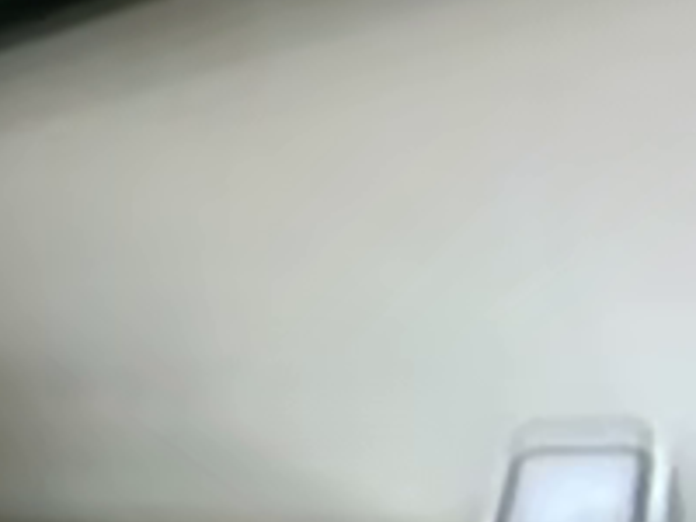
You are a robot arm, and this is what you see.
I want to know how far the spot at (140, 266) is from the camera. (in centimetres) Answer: 81.6 centimetres.
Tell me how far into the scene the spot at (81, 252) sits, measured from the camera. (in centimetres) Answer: 83.6 centimetres.
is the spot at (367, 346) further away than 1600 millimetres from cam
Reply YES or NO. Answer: NO.
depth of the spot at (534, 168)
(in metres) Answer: 0.672 metres.
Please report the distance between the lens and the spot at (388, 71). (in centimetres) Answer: 68.4 centimetres.
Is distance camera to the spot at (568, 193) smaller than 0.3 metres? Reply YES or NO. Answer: NO.
